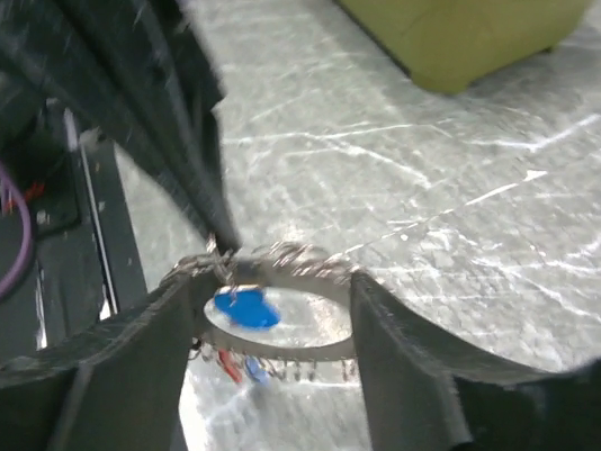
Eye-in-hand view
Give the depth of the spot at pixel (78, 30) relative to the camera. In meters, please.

0.151m.

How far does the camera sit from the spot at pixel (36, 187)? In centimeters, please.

49.0cm.

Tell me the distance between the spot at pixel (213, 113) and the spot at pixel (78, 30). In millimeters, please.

84mm.

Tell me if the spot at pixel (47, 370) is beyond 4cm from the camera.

Yes.

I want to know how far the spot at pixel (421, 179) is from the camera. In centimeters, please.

48.0cm.

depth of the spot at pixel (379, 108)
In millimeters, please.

539mm.

